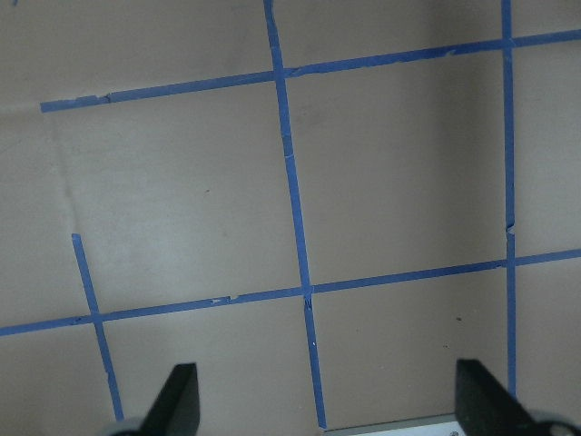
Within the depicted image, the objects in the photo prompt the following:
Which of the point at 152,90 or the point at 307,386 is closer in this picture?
the point at 152,90

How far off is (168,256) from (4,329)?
0.706 feet

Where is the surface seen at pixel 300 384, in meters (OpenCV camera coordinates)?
(0.010, 0.203, 0.516)

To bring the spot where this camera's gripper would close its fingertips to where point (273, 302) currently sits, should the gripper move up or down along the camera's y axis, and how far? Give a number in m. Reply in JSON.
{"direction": "down", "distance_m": 0.040}

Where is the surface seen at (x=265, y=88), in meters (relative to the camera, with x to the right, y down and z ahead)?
(-0.028, -0.135, 0.439)

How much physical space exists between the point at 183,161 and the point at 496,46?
347 millimetres

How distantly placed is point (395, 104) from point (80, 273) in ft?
1.297

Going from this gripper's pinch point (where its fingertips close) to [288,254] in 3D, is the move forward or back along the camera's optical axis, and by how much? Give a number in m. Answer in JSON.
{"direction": "forward", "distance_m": 0.319}

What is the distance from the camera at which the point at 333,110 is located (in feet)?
1.460

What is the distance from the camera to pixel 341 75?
43.8 centimetres

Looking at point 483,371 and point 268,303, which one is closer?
point 483,371

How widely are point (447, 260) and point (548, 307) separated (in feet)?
0.463

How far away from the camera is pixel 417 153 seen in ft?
1.500

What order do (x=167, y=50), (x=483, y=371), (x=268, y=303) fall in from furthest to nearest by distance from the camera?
1. (x=268, y=303)
2. (x=167, y=50)
3. (x=483, y=371)

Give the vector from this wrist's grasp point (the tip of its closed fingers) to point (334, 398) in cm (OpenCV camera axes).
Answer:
(4.0, 16.5, 36.1)

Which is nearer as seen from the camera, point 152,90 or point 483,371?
point 483,371

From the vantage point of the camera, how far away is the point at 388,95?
0.443 m

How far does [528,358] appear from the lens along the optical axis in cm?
51.5

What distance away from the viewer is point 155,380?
510mm

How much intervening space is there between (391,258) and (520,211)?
0.153 meters

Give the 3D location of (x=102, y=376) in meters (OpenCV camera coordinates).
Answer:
(-0.229, 0.191, 0.507)

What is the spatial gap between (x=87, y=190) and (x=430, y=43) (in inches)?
15.51

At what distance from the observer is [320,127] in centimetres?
44.9

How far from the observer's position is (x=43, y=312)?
0.487 m

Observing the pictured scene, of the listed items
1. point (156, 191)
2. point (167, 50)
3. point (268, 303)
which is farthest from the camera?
point (268, 303)

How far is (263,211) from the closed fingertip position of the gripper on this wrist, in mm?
317

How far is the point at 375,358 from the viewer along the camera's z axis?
0.510 m
